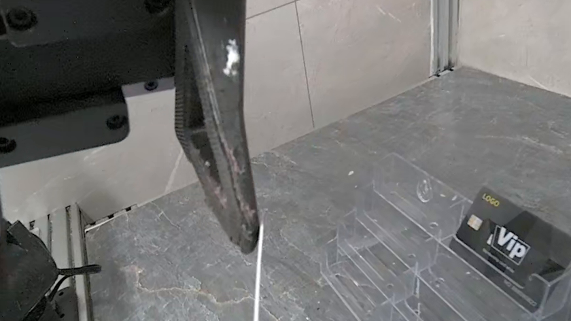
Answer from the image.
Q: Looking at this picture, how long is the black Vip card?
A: Probably 7.8 cm.
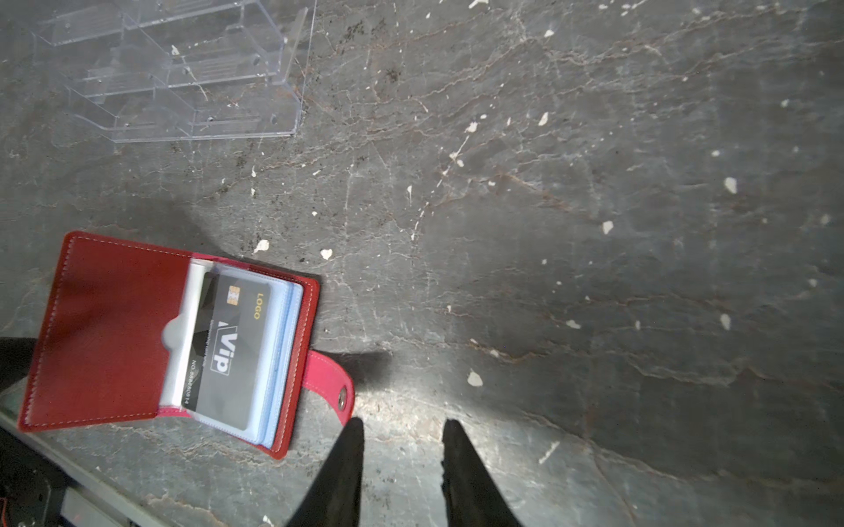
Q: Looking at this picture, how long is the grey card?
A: Probably 8.8 cm.
